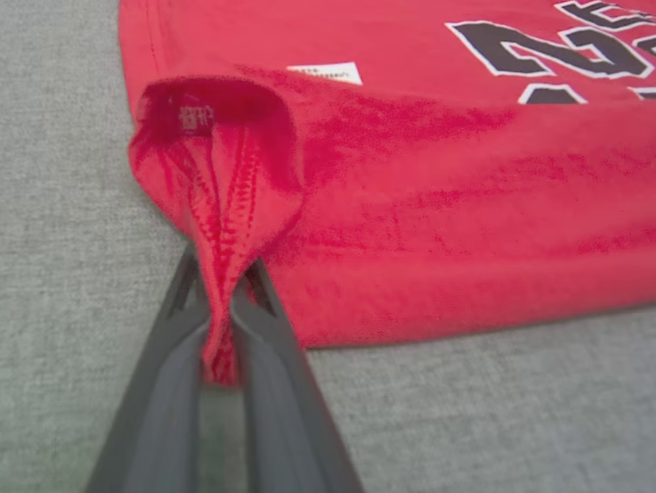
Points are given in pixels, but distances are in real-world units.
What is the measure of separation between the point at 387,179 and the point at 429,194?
0.012m

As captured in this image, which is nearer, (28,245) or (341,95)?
(28,245)

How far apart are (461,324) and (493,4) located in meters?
0.196

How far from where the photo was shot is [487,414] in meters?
0.106

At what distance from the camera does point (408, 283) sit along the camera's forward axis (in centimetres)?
11.4

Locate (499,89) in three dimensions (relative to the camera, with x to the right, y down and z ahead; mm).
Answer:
(65, -60, 179)

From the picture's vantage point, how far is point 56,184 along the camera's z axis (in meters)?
0.109

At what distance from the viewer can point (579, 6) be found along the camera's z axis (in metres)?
0.254

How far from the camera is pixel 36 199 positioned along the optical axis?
105 mm

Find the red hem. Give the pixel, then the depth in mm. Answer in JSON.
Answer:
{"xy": [221, 269], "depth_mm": 88}

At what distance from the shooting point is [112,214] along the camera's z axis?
0.354 ft

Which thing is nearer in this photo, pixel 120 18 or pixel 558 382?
pixel 558 382

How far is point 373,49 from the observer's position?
18.3 centimetres

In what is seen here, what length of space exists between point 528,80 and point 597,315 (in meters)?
0.103

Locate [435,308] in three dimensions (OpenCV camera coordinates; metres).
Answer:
(0.025, 0.014, 0.113)

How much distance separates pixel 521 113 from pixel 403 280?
3.47 inches

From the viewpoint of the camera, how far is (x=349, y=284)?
0.110 meters

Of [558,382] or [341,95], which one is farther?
[341,95]
